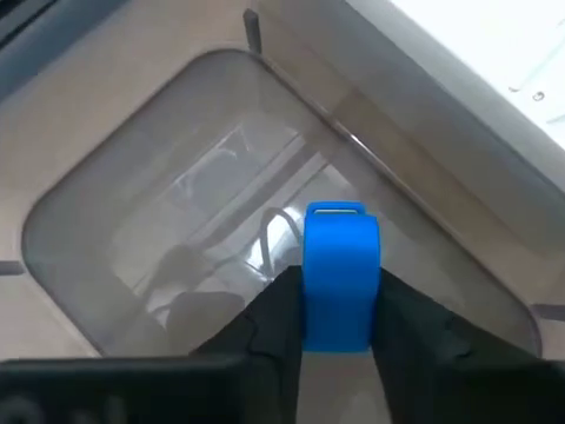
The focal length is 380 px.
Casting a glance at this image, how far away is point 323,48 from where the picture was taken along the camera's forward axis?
14.8 cm

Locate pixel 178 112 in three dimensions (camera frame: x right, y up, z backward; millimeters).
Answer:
(-39, 38, -148)

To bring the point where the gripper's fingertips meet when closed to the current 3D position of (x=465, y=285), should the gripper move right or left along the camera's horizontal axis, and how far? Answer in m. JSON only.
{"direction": "right", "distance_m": 0.049}

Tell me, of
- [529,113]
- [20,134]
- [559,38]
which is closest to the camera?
[529,113]

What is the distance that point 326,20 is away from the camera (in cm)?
14.8

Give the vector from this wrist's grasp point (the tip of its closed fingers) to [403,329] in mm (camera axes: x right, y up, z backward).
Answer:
(9, -4, 32)

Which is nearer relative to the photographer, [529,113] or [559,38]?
[529,113]

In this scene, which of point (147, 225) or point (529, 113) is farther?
point (147, 225)

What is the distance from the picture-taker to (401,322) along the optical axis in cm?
7.7

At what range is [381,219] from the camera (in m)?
0.137

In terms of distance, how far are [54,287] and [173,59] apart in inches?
3.71

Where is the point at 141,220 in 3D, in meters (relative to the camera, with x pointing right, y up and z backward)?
(-0.051, -0.003, -0.141)

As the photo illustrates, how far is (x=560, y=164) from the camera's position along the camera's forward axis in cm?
8.4

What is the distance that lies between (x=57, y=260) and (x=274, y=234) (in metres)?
0.079

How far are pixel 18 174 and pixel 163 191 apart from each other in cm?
5.2

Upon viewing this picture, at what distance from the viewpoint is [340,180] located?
14.1cm

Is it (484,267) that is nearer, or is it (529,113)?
(529,113)

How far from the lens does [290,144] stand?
144 mm

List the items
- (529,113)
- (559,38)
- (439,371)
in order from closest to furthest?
(439,371) < (529,113) < (559,38)

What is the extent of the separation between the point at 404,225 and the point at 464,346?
79mm

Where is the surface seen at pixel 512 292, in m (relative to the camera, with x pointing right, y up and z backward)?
(0.082, -0.029, -0.131)

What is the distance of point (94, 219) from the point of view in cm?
14.2

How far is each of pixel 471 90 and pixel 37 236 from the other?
149 mm

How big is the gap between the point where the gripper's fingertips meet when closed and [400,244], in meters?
0.039

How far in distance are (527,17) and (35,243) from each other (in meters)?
0.202

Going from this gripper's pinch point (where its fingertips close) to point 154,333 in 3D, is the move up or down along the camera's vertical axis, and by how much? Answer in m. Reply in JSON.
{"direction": "down", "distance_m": 0.022}

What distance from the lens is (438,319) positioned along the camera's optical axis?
7.1 centimetres
